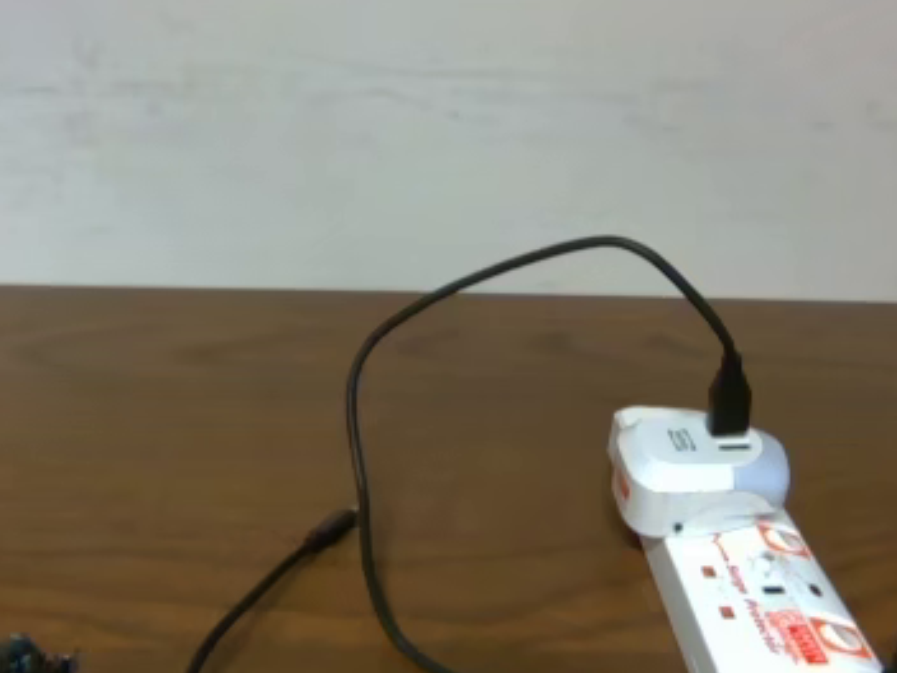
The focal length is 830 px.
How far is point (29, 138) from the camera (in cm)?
55.1
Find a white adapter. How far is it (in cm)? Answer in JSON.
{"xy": [783, 664], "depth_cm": 28.2}
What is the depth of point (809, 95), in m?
0.55
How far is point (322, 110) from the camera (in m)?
0.55
